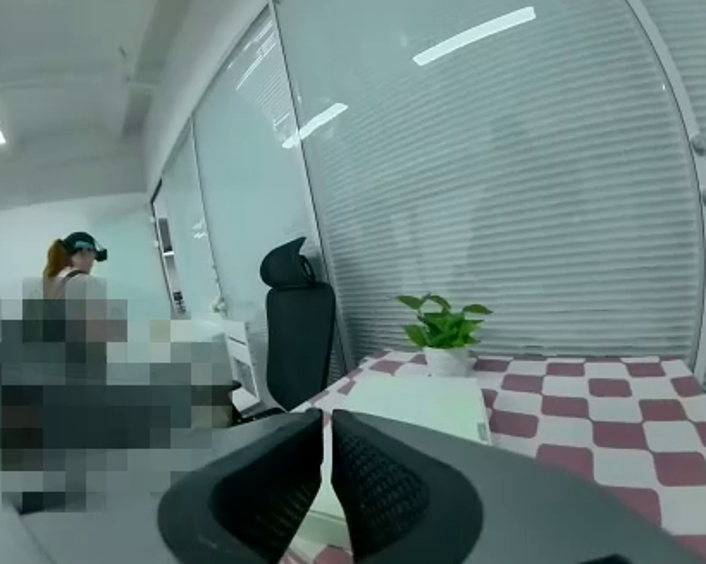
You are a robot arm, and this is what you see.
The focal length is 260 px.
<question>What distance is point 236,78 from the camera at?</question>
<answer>Around 1.143 m.</answer>
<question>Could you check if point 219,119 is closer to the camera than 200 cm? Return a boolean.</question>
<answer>true</answer>
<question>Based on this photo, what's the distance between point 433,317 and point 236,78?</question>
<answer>About 1.578 m apart.</answer>
